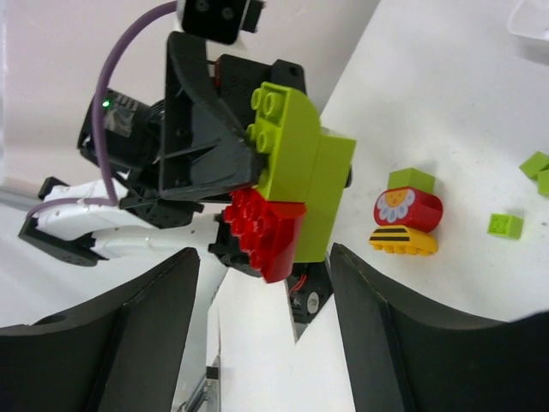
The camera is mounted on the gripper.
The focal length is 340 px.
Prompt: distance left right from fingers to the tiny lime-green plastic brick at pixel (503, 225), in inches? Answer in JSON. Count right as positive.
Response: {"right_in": 6.7}

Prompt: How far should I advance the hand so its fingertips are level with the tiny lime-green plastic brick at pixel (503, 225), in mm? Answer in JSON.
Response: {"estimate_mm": 64}

